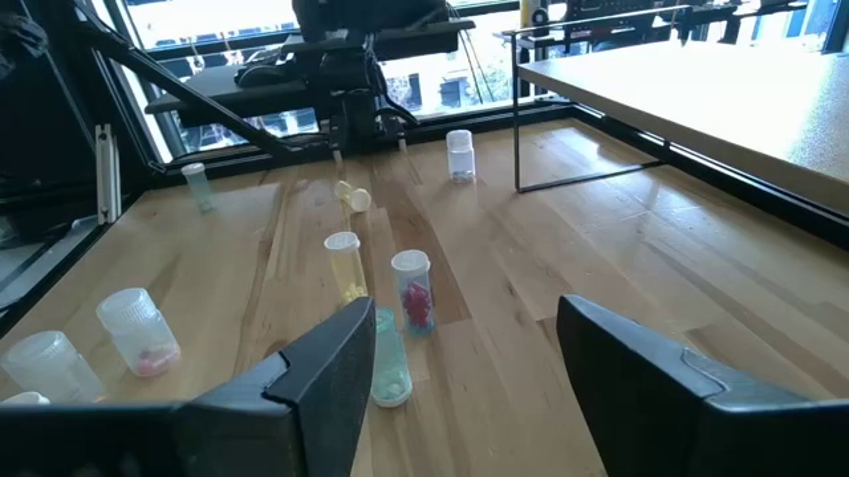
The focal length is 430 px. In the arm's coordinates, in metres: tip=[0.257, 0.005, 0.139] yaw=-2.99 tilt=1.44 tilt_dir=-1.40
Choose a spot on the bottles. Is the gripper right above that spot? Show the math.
Bottles: at (410, 294)
Where the gripper would land: below the picture
Error right in the picture ≈ -0.039 m
Error up in the picture ≈ 0.167 m
Picture right, in the arm's axes = (cos(yaw), sin(yaw)) = (cos(-2.99), sin(-2.99)) = (-0.989, -0.151)
Picture up, in the arm's axes = (-sin(yaw), cos(yaw)) = (0.151, -0.989)
Move = error right * picture right + error up * picture up = -0.039 * (-0.989, -0.151) + 0.167 * (0.151, -0.989) = (0.064, -0.159) m
Goal = tip + move = (0.257, 0.005) + (0.064, -0.159) = (0.321, -0.154) m
Length of the move = sqrt(0.064^2 + (-0.159)^2) = 0.171 m
Lined up (within 0.02 m)? 0.171 >= 0.02, so no
